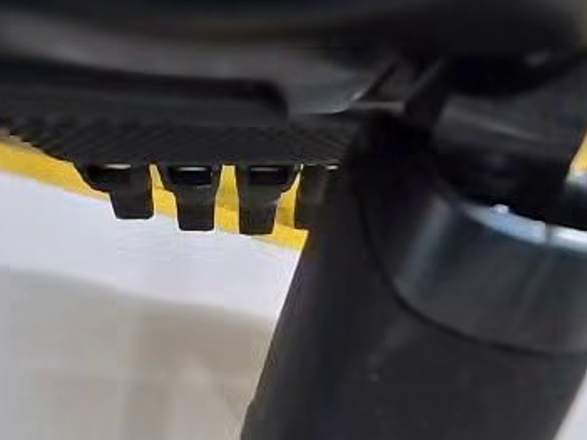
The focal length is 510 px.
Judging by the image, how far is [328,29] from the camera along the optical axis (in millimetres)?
54

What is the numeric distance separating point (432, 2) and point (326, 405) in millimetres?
51

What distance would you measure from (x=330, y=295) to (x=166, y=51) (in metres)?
0.037

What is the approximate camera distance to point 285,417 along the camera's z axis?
7.6 cm

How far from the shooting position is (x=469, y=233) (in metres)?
0.058

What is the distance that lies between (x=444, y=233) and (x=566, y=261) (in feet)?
0.042

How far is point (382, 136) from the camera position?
0.213 feet

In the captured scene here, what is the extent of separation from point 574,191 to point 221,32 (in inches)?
1.75

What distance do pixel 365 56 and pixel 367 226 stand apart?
0.067ft

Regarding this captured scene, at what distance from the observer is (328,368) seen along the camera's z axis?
0.070 meters

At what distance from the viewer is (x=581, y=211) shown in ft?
0.207

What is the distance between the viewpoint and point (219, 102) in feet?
0.201

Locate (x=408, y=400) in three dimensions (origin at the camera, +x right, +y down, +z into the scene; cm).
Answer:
(1.4, 2.3, 6.4)

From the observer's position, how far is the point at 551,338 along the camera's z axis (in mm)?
59

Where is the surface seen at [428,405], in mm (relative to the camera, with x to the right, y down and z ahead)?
(17, 23, 63)

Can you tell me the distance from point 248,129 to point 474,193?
32 millimetres

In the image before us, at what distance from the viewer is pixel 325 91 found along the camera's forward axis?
0.196 feet

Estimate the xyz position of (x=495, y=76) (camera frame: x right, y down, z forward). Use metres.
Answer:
(0.022, -0.015, 0.059)
